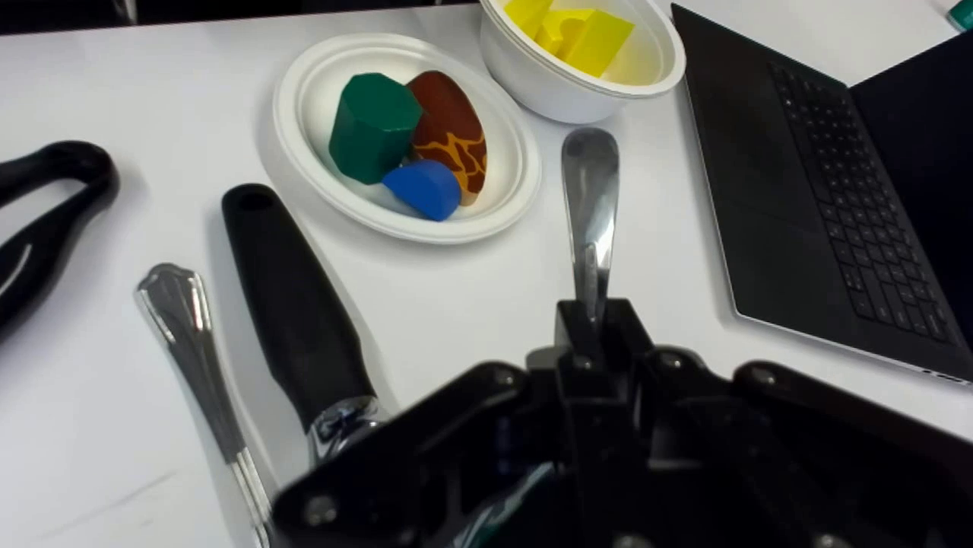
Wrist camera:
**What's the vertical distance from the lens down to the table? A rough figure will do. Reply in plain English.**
The camera is at 23cm.

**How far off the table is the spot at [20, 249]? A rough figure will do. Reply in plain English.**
Its height is 2cm.

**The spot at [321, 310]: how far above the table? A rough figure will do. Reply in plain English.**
It's 3cm up.

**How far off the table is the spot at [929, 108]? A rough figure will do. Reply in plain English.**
It's 5cm up.

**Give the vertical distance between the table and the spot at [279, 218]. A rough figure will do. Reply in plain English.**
Its height is 2cm.

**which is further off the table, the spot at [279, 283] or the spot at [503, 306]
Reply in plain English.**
The spot at [279, 283] is higher.

